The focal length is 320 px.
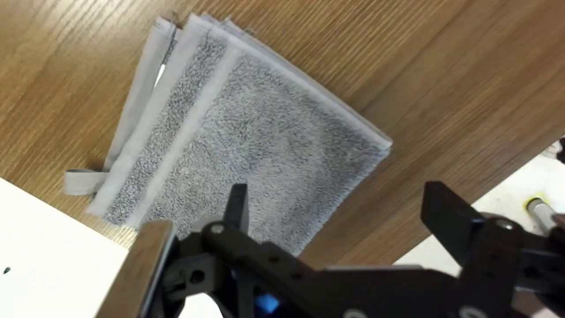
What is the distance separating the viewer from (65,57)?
0.219 metres

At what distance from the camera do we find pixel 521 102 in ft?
0.829

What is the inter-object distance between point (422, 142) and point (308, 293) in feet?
0.715

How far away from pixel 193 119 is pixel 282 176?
79 millimetres

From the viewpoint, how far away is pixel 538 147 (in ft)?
0.885

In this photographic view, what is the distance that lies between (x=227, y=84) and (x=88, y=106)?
0.340 feet

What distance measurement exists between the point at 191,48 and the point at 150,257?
0.158 m

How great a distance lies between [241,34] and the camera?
217mm

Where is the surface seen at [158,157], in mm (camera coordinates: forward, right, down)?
(244, -95, -3)

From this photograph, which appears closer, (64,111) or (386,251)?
(64,111)

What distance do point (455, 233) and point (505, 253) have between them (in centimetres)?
4.1

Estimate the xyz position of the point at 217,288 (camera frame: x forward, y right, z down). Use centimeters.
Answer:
(11.4, -2.3, 4.5)

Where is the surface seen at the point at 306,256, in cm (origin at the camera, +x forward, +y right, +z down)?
(30.0, 2.1, 8.9)

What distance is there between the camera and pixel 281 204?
0.265 metres

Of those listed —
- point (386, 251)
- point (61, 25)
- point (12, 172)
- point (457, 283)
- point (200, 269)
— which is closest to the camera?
point (457, 283)

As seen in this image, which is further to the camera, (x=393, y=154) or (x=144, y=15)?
(x=393, y=154)

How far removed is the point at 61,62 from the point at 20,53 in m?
0.025

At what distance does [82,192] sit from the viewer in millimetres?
253

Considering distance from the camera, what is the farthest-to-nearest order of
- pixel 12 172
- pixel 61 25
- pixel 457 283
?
pixel 12 172
pixel 61 25
pixel 457 283

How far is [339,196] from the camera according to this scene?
0.871ft

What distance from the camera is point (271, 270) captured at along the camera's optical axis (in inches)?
3.37

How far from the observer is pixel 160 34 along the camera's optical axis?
21.4cm

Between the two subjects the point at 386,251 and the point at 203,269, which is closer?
the point at 203,269
